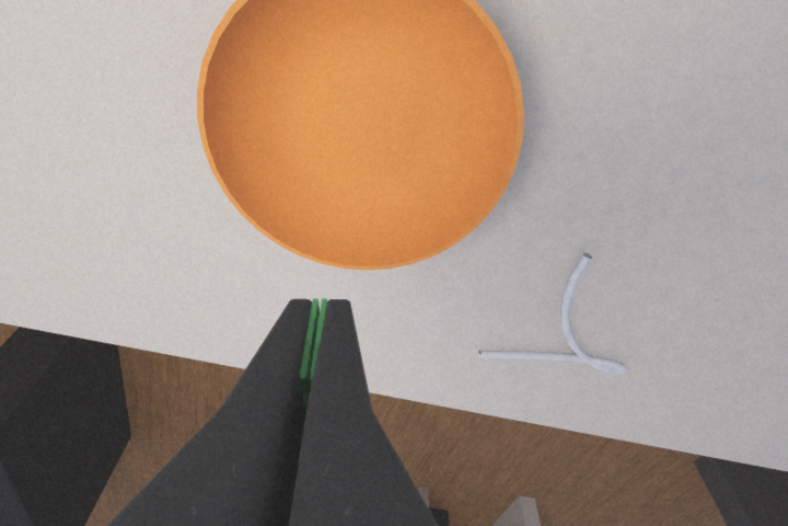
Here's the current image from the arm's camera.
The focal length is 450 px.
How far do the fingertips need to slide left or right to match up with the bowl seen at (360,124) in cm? 0.4 cm right, approximately.
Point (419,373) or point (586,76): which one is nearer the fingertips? Go with point (586,76).
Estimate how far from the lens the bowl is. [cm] Approximately 25.9 cm.
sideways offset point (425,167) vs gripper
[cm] Something like 4.2 cm right.
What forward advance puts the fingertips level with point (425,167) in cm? It's 16.3 cm.
